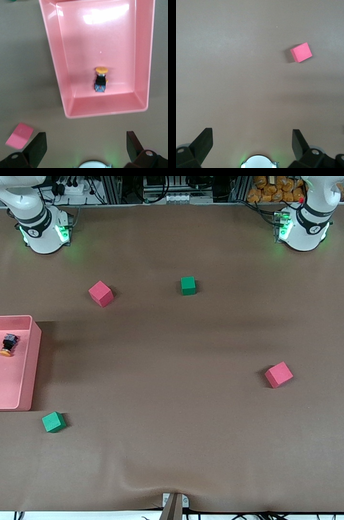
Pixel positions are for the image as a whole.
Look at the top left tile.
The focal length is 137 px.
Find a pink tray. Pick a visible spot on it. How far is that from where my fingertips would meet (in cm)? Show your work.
Where the fingertips would meet: pixel (86, 133), depth ≈ 16.4 cm
Pink tray: pixel (142, 55), depth ≈ 37.7 cm
Forward = object depth - fingertip depth = 37.7 - 16.4 = 21.3 cm
Right of the fingertips ≈ 14.1 cm
Down from the fingertips ≈ -13.9 cm
Distance = √(forward² + right² + down²) = √(21.3² + 14.1² + (-13.9)²) = 29.1 cm
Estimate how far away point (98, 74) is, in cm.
42.6
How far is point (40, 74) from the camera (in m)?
0.447
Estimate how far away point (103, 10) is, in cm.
37.3
